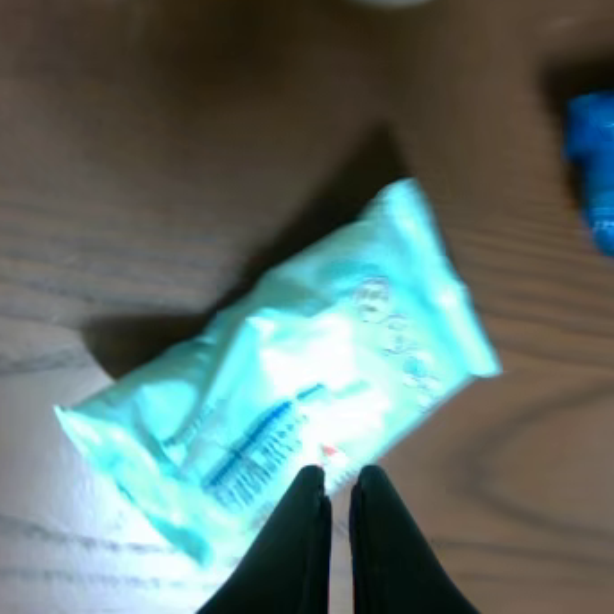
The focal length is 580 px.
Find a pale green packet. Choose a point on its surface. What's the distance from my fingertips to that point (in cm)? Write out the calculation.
Where the fingertips would meet: at (330, 498), depth ~ 9.5 cm
Pale green packet: at (324, 364), depth ~ 17.6 cm
Forward = object depth - fingertip depth = 17.6 - 9.5 = 8.1 cm
Right of the fingertips ~ -0.3 cm
Down from the fingertips ~ -1.2 cm
Total distance = sqrt(forward**2 + right**2 + down**2) = sqrt(8.1**2 + (-0.3)**2 + (-1.2)**2) = 8.2 cm
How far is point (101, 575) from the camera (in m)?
0.203
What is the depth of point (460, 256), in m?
0.216
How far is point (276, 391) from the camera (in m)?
0.174
